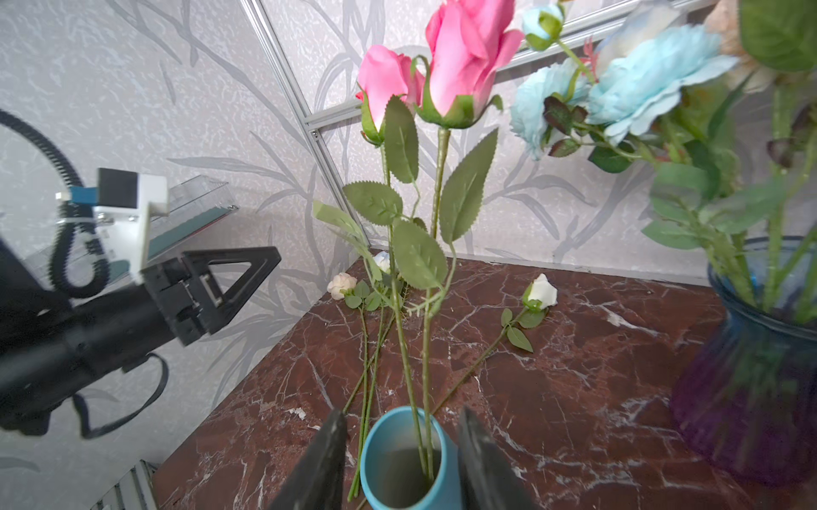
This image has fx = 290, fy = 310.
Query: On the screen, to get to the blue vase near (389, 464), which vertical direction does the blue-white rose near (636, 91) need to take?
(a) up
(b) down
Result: b
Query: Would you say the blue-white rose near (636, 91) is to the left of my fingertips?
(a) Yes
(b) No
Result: b
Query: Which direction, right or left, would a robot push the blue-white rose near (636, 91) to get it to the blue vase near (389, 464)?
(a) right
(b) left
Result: b
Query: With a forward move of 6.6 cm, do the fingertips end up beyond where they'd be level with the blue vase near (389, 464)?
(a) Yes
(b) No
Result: b
